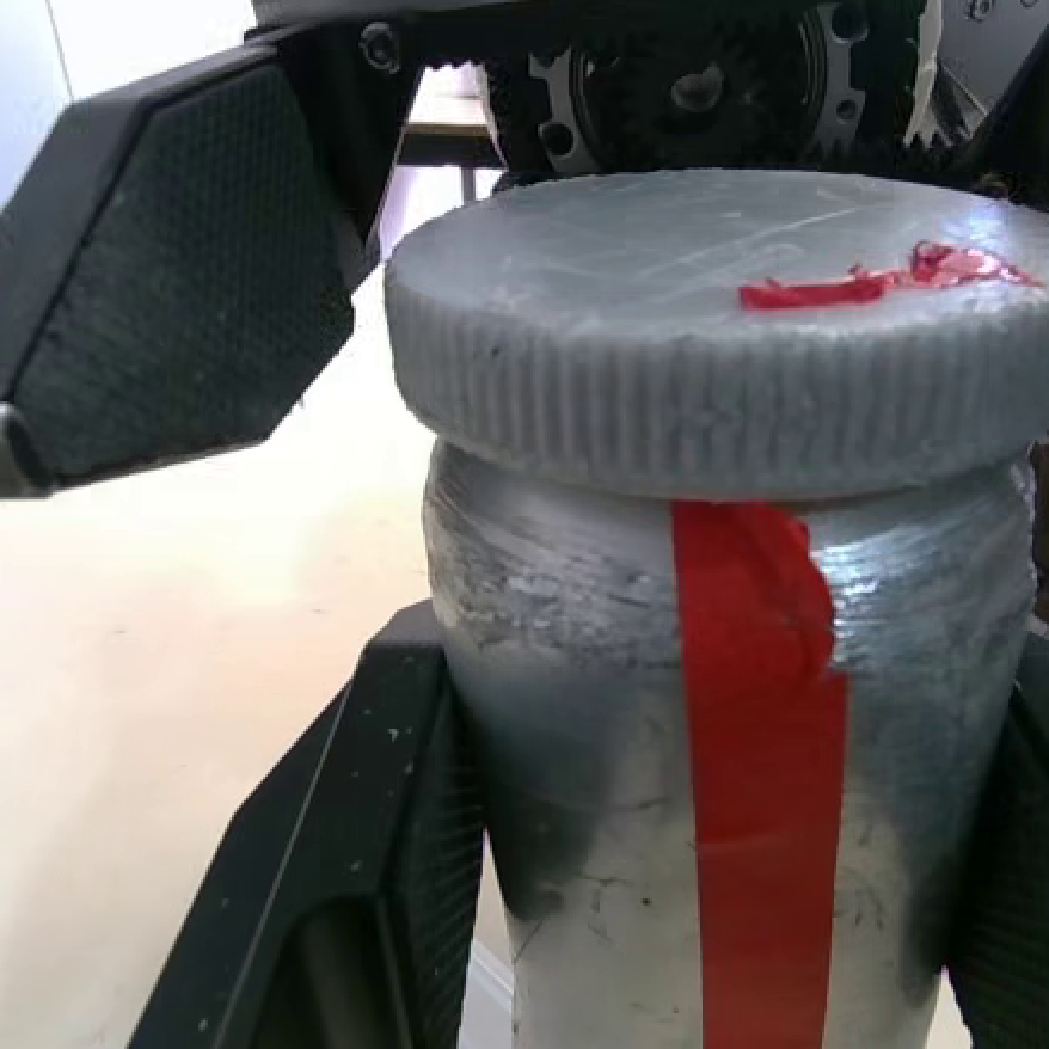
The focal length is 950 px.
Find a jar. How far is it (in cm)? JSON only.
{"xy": [734, 768], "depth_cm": 6.1}
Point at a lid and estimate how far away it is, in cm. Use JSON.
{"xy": [734, 330], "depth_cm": 5.2}
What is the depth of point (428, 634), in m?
0.08
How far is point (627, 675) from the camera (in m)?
0.06
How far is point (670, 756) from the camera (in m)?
0.06
